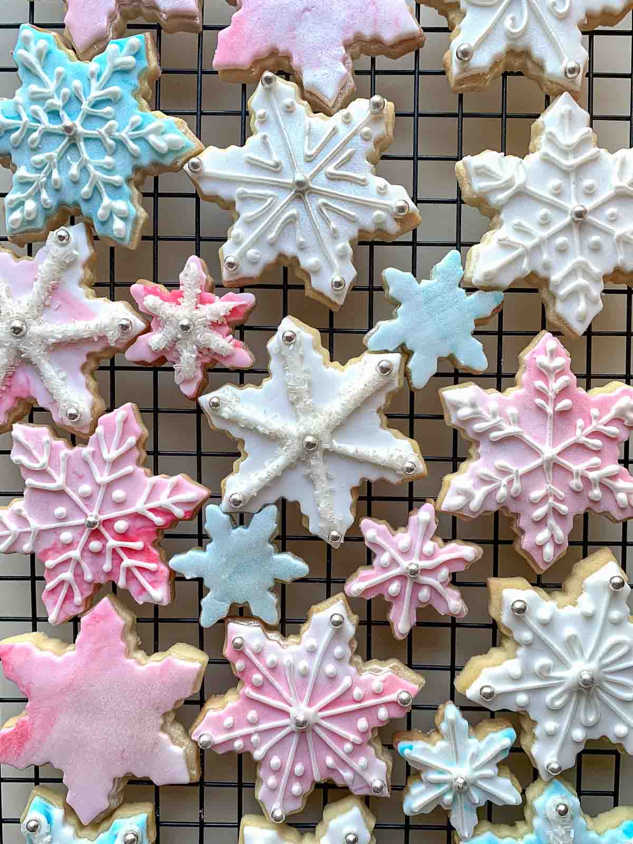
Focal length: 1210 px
How far is the pink iced snowflake cookie at <306, 708> from me, looking through this camera? Roughly is fine. Answer: ~378 millimeters
What is the distance between the camera and the blue iced snowflake cookie at <433, 320>? Roughly is fine. Answer: ~383 millimeters
Quick one: depth of the six-pointed snowflake cookie at <304, 189>? Roughly is fine. Answer: ~382 millimeters
Could you tell me how far apart the six-pointed snowflake cookie at <304, 189> and the light blue snowflake cookie at <240, 566> really are? Roughly is fine. Answer: ~121 millimeters
